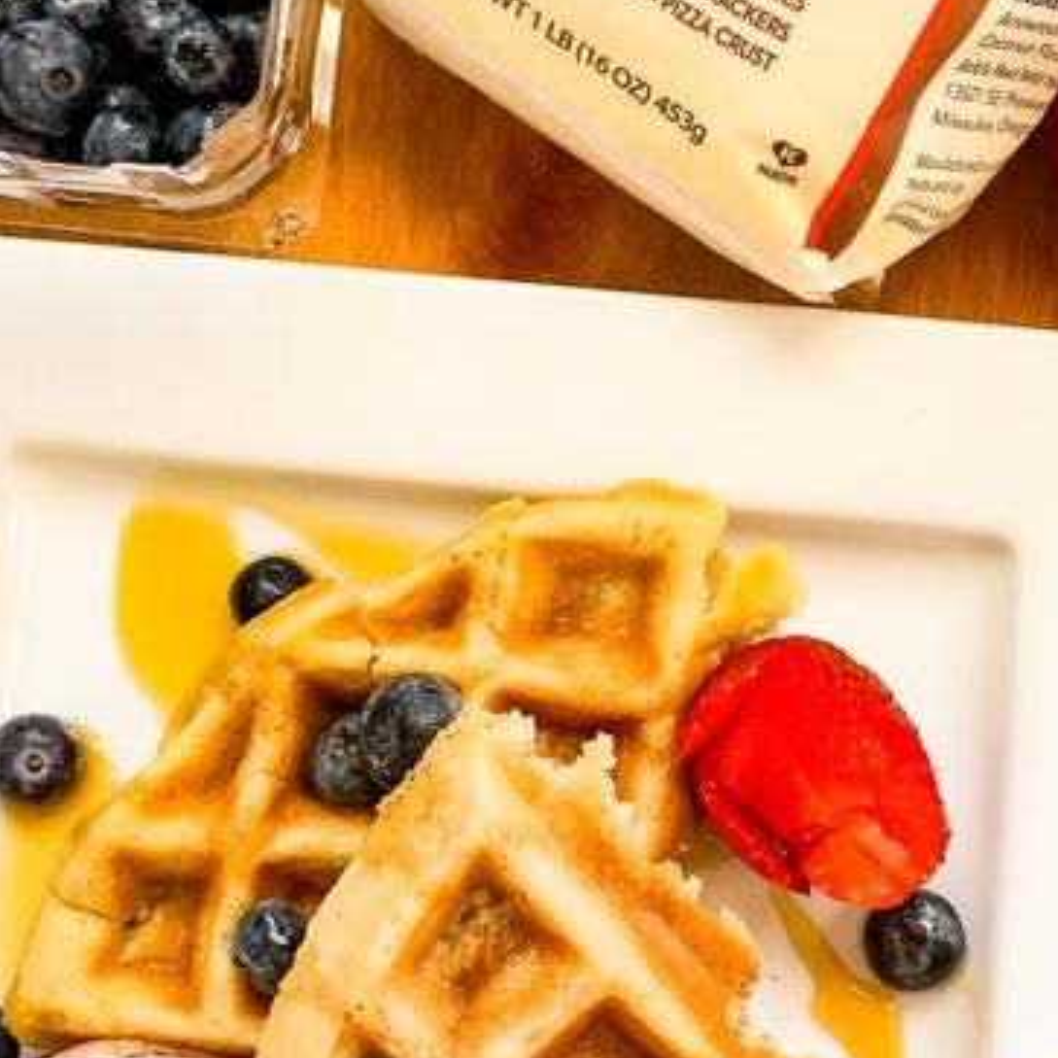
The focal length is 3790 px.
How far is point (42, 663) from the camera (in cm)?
51.2
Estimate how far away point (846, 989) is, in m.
0.505
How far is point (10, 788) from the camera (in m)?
0.500
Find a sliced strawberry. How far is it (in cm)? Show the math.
Location: (814, 773)
Opposite edges: (718, 665), (919, 887)
Size in the image = sqrt((919 - 718)^2 + (887 - 665)^2) = 299 px
Actual size ≈ 3.8 cm
Distance = focal length * actual size / size in the image = 3790 * 3.8 / 299 = 48.2 cm
